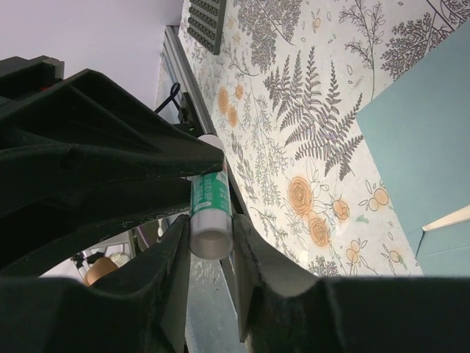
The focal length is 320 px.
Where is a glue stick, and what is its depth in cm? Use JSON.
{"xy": [210, 200], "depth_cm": 14.3}
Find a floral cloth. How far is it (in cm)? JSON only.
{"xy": [313, 55], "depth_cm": 28.0}
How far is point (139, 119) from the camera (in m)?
0.16
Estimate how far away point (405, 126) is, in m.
0.21
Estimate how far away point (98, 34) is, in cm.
69.3
